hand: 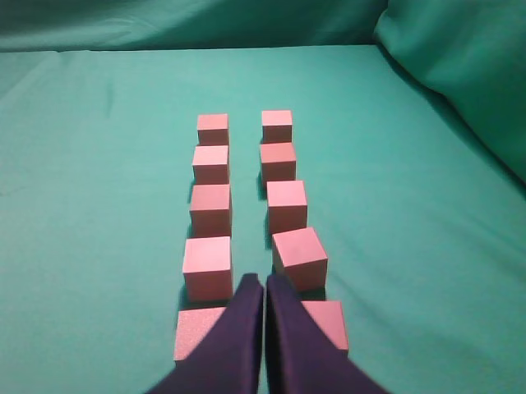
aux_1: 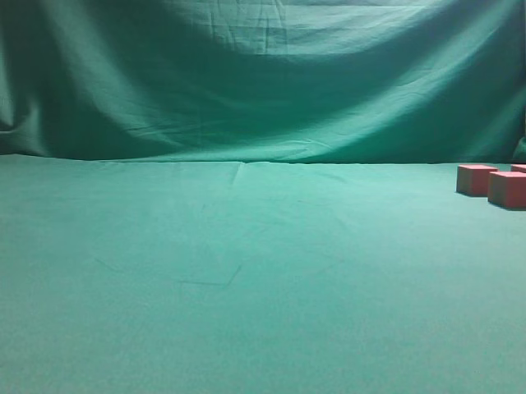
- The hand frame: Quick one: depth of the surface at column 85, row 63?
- 611 millimeters.
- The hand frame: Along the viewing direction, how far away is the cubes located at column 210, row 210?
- 299 millimeters.
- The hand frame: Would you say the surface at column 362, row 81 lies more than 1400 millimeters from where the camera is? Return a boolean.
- False
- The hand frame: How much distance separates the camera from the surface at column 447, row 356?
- 231 millimeters.
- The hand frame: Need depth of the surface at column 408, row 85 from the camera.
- 552 millimeters.
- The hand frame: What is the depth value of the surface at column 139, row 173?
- 371 millimeters.
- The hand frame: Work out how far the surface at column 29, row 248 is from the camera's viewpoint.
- 297 millimeters.
